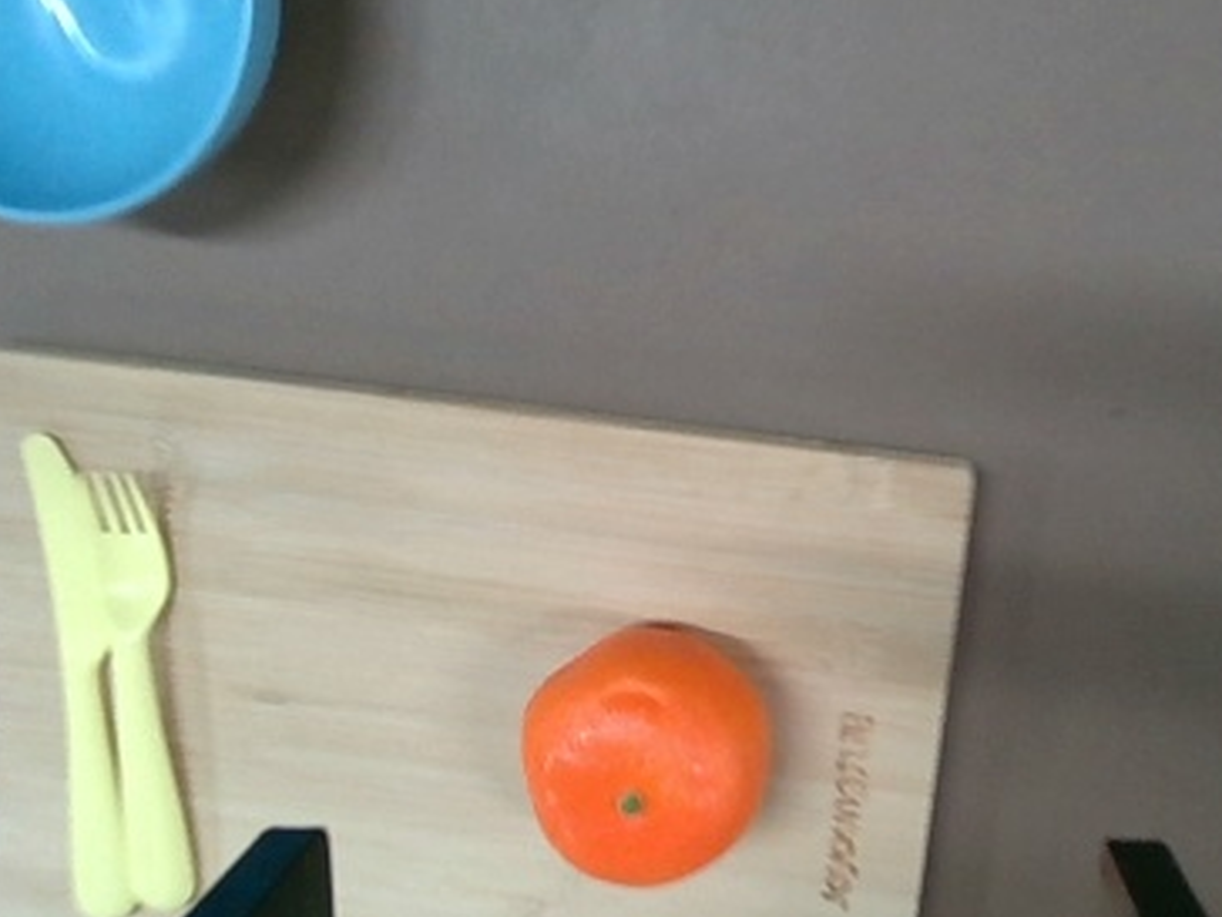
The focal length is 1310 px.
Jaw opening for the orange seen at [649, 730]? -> Approximately 7.3 cm
